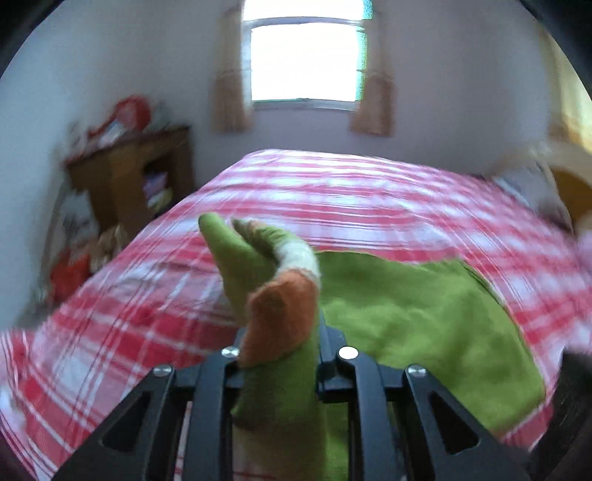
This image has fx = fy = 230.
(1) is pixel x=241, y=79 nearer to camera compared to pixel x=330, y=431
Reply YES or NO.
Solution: NO
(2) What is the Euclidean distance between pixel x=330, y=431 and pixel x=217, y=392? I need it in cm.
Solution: 12.2cm
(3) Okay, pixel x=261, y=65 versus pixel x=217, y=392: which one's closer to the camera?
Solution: pixel x=217, y=392
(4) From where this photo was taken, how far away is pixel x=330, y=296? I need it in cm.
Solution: 26.1cm
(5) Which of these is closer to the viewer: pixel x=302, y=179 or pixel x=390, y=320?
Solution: pixel x=390, y=320
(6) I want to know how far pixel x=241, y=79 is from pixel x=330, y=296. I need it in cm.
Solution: 207.7cm
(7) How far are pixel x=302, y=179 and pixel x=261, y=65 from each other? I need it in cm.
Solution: 180.9cm
